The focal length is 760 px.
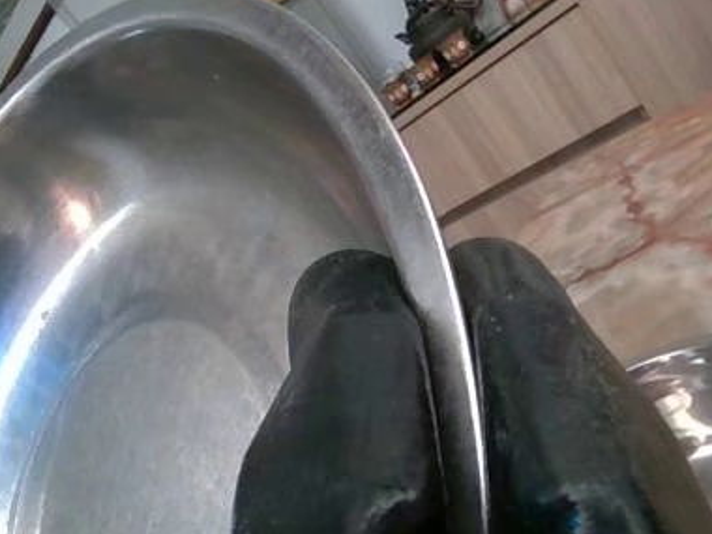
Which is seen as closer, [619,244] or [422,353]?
[422,353]

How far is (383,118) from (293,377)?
34 mm

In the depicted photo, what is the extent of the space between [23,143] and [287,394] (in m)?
0.13

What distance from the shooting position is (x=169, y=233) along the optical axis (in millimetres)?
162

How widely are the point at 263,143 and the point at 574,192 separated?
0.71 meters

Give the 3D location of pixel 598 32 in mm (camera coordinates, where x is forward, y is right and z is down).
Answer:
(927, 295, -283)

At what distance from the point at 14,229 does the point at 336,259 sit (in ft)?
0.42

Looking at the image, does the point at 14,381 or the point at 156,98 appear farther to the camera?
the point at 14,381

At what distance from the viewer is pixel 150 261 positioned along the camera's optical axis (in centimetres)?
16.7

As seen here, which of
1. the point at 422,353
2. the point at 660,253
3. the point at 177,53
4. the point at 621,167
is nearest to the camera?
the point at 422,353

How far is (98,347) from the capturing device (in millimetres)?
179

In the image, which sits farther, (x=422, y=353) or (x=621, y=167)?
(x=621, y=167)

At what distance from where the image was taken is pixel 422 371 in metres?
0.07

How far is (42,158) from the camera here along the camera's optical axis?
0.570 feet

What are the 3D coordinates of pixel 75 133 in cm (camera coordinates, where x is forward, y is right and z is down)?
(16.7, -6.0, -2.8)

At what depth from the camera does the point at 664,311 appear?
0.45 meters

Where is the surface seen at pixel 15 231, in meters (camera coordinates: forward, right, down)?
(0.186, -0.082, -0.008)

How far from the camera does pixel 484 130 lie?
1.08m

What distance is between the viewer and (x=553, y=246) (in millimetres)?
703

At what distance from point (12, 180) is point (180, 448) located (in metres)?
0.08

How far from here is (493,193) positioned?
1143 millimetres

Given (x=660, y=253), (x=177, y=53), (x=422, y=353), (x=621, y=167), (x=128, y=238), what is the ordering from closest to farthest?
(x=422, y=353) < (x=177, y=53) < (x=128, y=238) < (x=660, y=253) < (x=621, y=167)

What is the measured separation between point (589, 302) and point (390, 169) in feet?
1.60
